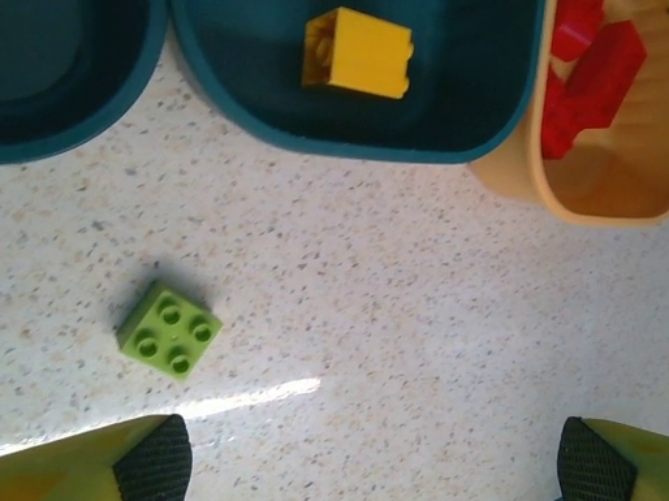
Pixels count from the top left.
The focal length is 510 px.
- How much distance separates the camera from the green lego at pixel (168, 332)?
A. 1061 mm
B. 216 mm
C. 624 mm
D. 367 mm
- B.
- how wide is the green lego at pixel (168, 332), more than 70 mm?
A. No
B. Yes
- A.
